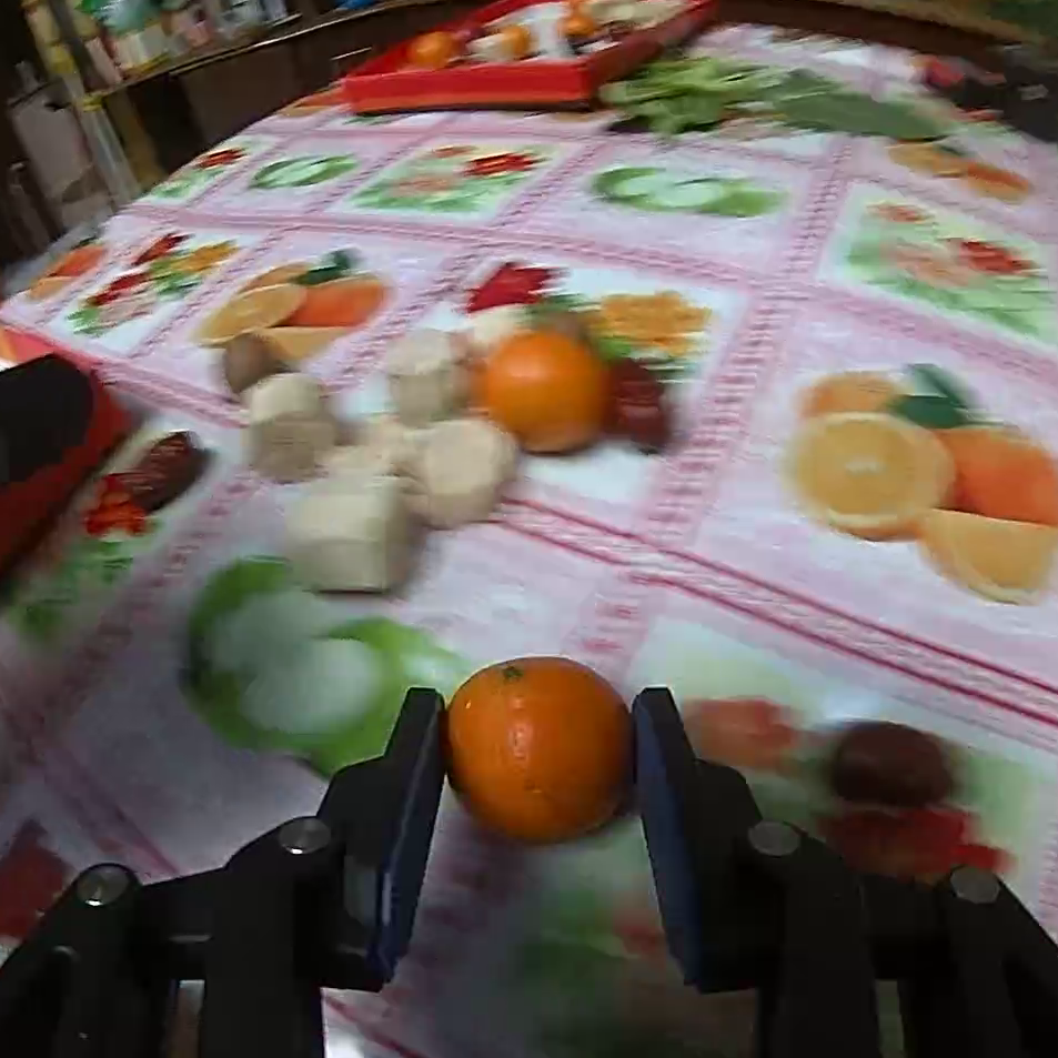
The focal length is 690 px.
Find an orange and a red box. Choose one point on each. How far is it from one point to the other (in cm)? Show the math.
Orange: pixel (538, 731), depth ≈ 10.5 cm
Red box: pixel (384, 84), depth ≈ 39.0 cm
Difference in the image plane ≈ 36.0 cm
Depth difference = 39.0 - 10.5 = 28.5 cm
Total distance = √(difference in the image plane² + depth difference²) = √(36.0² + 28.5²) = 45.9 cm
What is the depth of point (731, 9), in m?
0.896
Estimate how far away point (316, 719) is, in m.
0.147
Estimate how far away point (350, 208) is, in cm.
31.3
